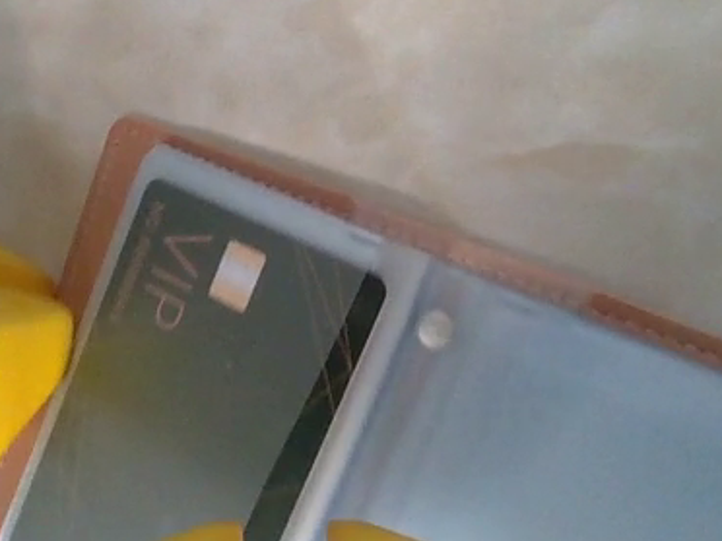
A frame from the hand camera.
What's the range from the camera to the sleeve seen at (592, 476) in centimetres?
12.0

How far into the scene is the point at (249, 293), counting from the camera in centimetres?
13.7

If I'm looking through this camera, how far away is the point at (643, 159) in centimetres?
12.7

